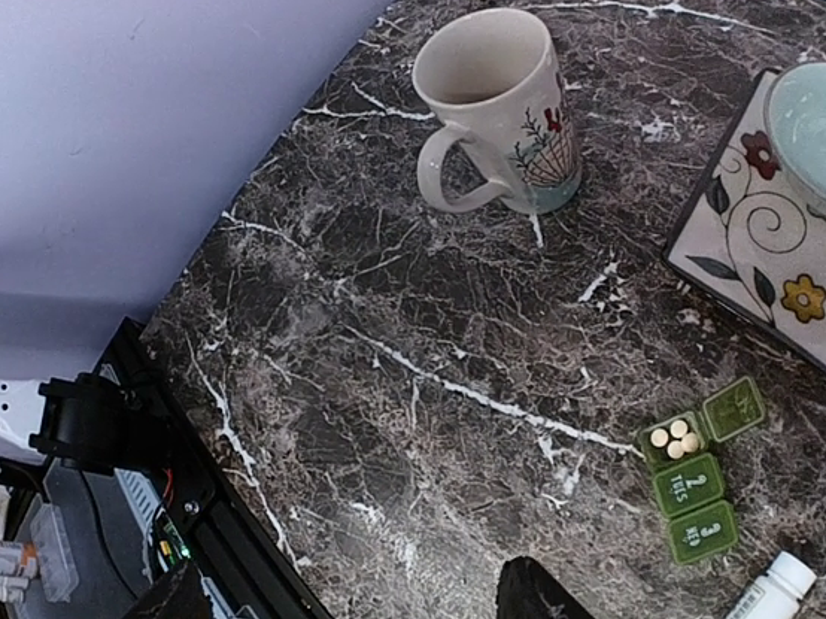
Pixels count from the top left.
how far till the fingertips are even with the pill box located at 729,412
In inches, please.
5 inches in the pointing direction.
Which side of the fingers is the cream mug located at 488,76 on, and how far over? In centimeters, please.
Something like 9 centimeters right.
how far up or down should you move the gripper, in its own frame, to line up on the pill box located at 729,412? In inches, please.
The gripper should go 2 inches down.
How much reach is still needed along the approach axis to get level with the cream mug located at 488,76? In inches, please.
The cream mug located at 488,76 is 12 inches ahead.
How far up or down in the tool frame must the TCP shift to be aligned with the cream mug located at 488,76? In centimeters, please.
You'd move 11 centimeters up.
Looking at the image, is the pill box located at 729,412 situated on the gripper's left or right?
Hmm, right.
